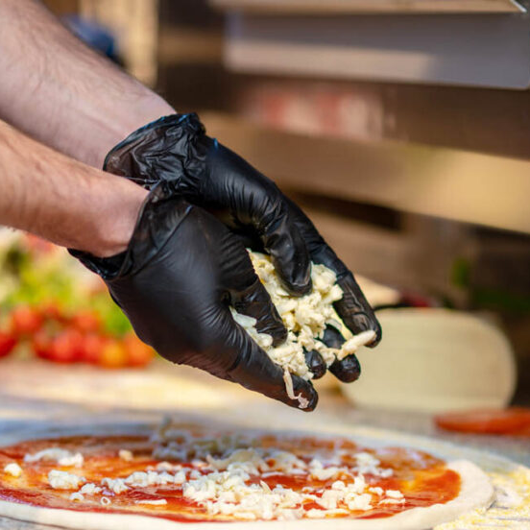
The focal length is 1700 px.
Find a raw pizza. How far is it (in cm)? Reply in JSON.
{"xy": [211, 487], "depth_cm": 98.8}
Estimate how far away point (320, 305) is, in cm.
102.9
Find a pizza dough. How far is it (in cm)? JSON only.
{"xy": [199, 529], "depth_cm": 92.3}
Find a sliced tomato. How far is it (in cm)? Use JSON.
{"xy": [490, 420], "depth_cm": 121.8}
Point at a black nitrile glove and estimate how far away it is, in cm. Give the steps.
Pixel: (245, 207)
Edge pixels: (142, 127), (380, 333)
Span in pixels = √((380 - 142)² + (333 - 127)²) = 315 px
Real span ≈ 19.0 cm
Depth = focal length × real span / span in pixels = 1700 × 19.0 / 315 = 102.5 cm
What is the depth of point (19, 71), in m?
1.10
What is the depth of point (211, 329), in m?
0.96
